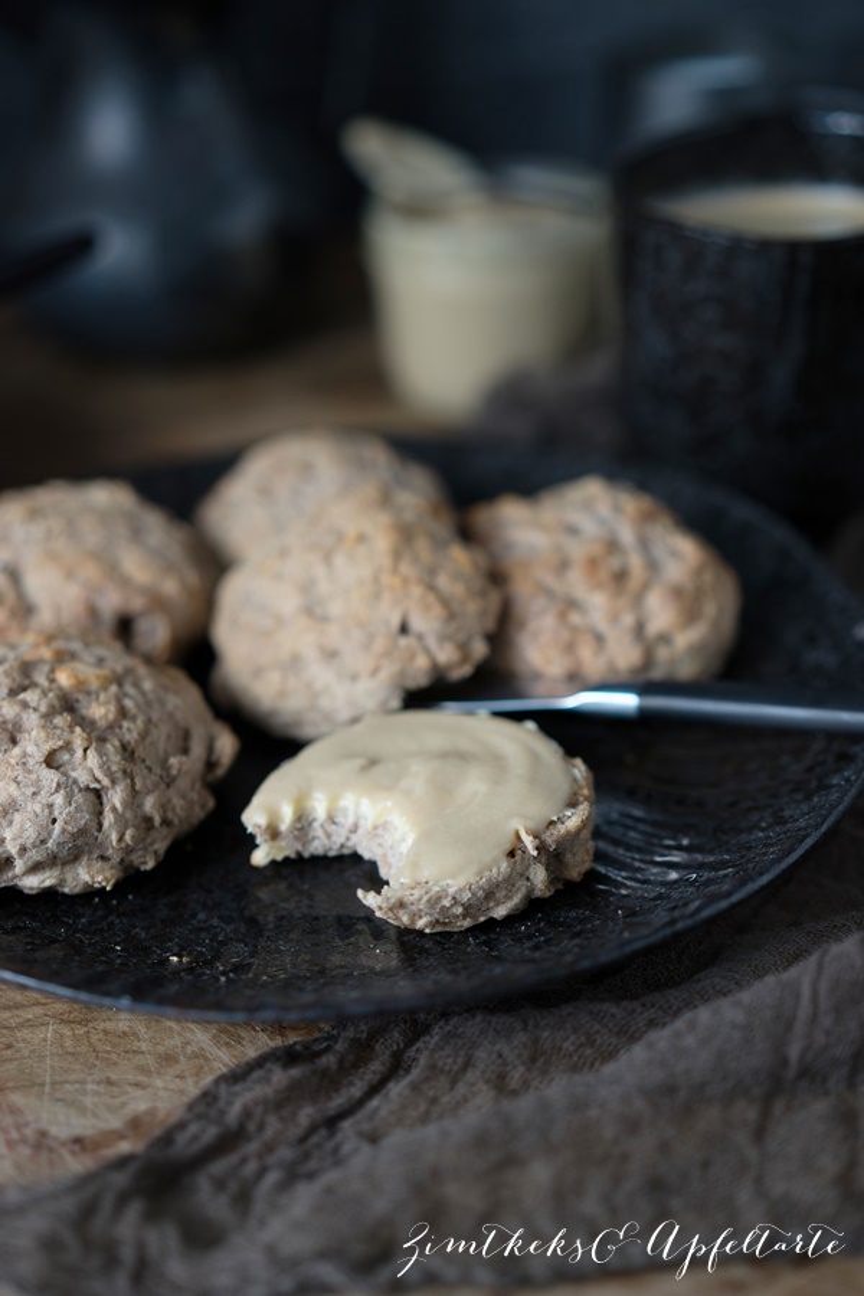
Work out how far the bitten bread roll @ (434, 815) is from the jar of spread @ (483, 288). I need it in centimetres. 27.3
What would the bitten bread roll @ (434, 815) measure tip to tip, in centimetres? 7.0
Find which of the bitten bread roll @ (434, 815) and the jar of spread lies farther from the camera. jar of spread
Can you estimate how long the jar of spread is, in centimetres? 8.4
